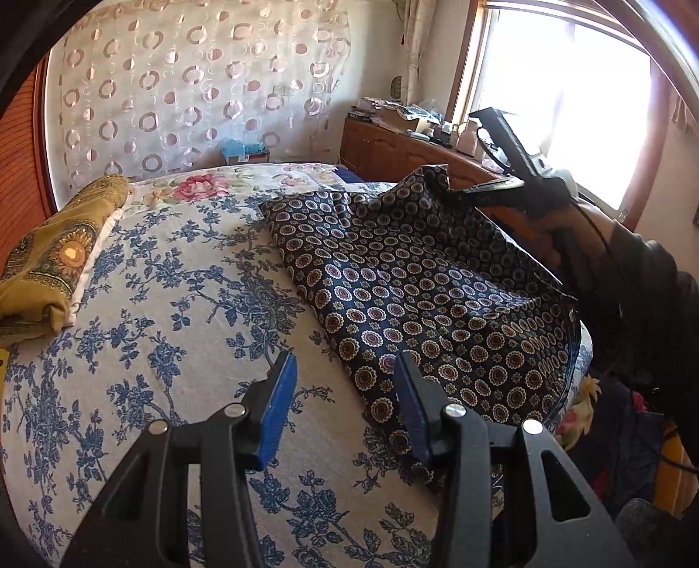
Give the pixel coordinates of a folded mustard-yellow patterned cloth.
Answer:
[53,261]

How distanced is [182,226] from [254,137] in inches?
72.14

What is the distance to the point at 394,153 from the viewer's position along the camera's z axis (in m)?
1.652

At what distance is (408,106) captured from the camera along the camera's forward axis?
5.270 feet

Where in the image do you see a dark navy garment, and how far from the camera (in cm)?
[419,288], 25.3 cm

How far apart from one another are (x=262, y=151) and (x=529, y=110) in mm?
1892

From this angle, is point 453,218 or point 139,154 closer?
point 453,218

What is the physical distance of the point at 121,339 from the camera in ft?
0.526

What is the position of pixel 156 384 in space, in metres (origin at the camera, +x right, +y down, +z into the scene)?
(-0.135, 0.066, 0.145)

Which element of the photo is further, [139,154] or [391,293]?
[139,154]

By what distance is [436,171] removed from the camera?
31.3 cm

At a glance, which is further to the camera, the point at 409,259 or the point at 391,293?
the point at 409,259

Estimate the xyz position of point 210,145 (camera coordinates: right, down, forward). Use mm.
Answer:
(-998, -1053, 1565)

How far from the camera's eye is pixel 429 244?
0.320 metres

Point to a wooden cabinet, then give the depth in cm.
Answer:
(392,148), 164.8 cm

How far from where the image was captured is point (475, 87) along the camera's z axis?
1384 millimetres

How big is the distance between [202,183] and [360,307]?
113.5cm

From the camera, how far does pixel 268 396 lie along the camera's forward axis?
84 mm

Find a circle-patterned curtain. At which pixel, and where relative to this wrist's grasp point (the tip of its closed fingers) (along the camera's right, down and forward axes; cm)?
[196,87], offset (-102.4, -141.4, 108.4)

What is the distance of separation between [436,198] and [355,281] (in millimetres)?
177

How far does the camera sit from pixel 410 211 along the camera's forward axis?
0.329m

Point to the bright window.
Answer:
[564, 100]
